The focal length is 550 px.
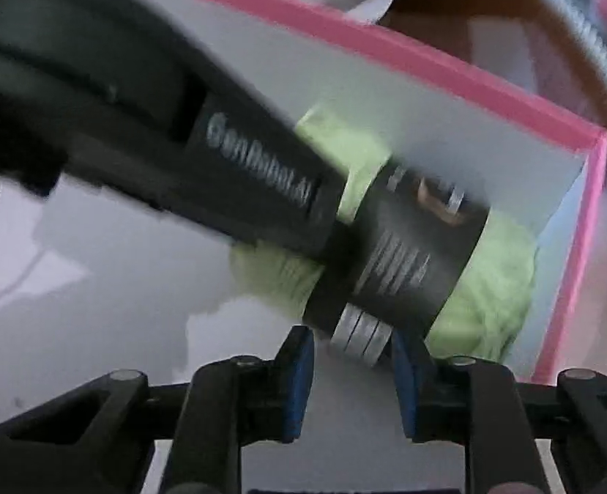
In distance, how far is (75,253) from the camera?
24.7 centimetres

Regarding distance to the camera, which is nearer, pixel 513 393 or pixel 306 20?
pixel 513 393

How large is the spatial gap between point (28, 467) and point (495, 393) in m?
0.071

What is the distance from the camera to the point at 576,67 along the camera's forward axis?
0.168 m

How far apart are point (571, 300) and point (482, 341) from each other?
0.142ft

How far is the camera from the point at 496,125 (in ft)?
0.562

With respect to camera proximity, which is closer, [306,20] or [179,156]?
[179,156]

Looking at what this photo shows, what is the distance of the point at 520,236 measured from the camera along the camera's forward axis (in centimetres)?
18.5

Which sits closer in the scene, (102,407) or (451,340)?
(102,407)

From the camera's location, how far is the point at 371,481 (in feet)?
0.644

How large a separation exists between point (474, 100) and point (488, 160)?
0.024 metres

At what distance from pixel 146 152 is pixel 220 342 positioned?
0.151 m

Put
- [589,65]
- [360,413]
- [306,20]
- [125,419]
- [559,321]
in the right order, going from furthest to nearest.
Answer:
[360,413], [306,20], [589,65], [559,321], [125,419]

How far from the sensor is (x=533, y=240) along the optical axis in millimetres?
186

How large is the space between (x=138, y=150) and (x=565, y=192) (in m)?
0.145

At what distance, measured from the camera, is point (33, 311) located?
232 millimetres

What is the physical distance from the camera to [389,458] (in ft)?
0.656

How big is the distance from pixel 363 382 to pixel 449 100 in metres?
0.114

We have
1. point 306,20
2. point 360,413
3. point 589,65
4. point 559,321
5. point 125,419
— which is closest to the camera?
point 125,419

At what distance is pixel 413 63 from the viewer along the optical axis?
172 mm

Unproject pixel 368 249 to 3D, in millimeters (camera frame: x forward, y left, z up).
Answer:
(176, -21, -1)

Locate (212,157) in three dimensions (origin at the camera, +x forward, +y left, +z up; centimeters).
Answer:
(10.0, 1.7, 1.6)

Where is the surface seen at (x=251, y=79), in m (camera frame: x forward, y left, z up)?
(0.220, 0.023, 0.069)
